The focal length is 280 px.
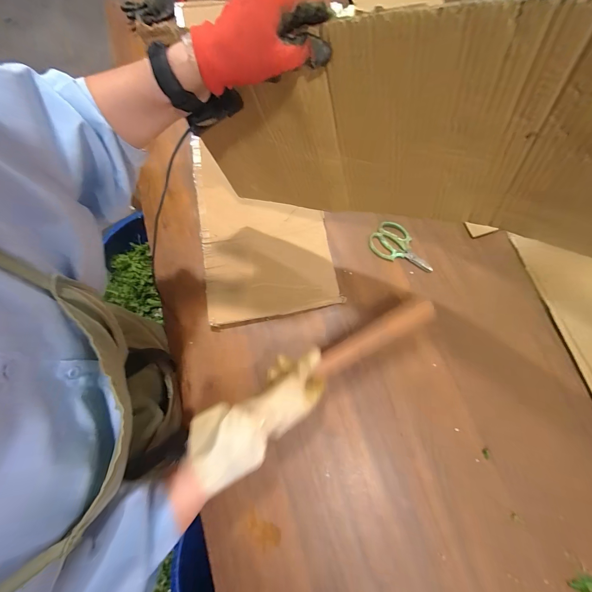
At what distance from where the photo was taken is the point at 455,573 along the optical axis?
50.6 cm

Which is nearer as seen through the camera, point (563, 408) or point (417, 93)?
point (417, 93)

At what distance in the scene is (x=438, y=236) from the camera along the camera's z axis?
70.3 centimetres

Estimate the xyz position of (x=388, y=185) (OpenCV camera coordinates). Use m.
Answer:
(0.147, -0.175, 0.447)

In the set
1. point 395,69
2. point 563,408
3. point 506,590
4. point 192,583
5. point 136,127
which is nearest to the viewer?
point 395,69

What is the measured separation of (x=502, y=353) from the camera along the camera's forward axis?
63.2 cm

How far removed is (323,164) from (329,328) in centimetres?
34.0

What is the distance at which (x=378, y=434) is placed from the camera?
0.567 m

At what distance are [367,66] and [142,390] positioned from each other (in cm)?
52.7

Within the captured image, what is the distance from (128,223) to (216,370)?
28.44 inches

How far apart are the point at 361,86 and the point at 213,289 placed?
0.484m

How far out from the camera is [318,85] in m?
0.332

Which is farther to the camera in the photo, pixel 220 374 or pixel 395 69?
pixel 220 374

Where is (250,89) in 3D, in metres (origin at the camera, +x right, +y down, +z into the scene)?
(-0.058, -0.263, 0.358)

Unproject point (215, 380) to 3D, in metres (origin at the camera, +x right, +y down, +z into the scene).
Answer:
(-0.171, 0.179, 0.599)

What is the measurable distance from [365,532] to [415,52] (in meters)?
0.723

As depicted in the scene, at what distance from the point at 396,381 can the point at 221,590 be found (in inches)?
19.74

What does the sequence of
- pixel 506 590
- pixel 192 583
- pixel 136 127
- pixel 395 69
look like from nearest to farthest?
pixel 395 69, pixel 136 127, pixel 506 590, pixel 192 583

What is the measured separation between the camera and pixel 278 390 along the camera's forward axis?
1.456ft

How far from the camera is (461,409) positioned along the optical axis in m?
0.589

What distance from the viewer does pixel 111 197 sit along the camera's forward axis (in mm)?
362

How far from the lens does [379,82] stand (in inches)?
12.47
